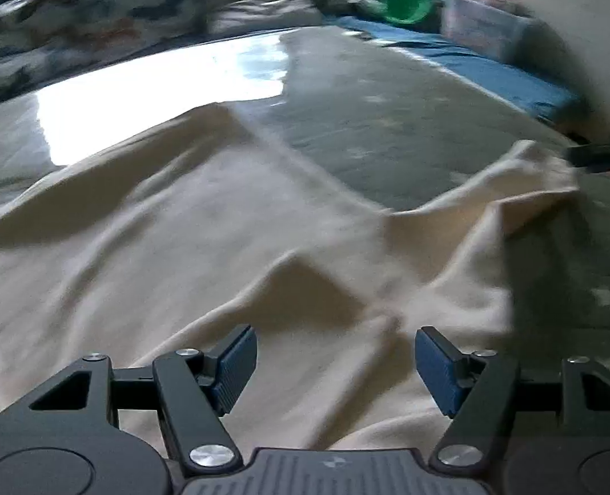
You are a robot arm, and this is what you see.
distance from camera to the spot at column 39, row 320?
Around 8.3 inches.

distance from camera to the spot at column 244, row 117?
Around 14.2 inches.

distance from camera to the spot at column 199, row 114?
Around 13.6 inches.

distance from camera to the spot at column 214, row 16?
Around 64.0 inches.

